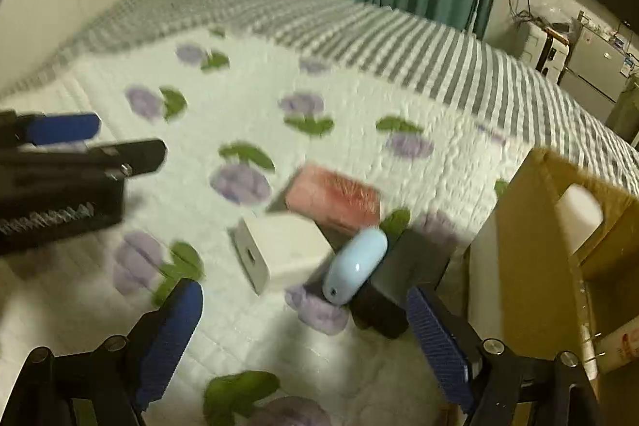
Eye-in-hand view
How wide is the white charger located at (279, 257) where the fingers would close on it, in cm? Just about 5.7 centimeters.
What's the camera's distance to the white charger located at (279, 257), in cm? The depth is 17.7 centimeters.
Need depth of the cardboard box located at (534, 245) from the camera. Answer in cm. Its depth is about 10.7 centimeters.
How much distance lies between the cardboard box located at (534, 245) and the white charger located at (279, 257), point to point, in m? Around 0.140 meters, point to point.
